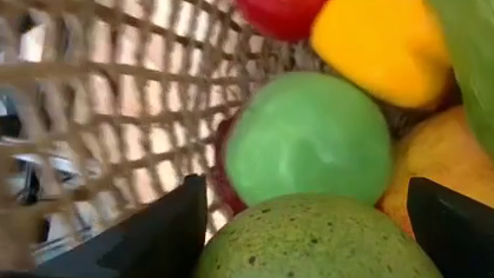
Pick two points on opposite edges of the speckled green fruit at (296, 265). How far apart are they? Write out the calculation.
Actual size ≈ 5.0 cm
Opposite edges: (197, 265), (433, 265)
Apparent size = 433 − 197 = 236 px
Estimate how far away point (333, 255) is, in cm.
7.2
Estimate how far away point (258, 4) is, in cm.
22.3
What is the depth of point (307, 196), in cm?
9.0
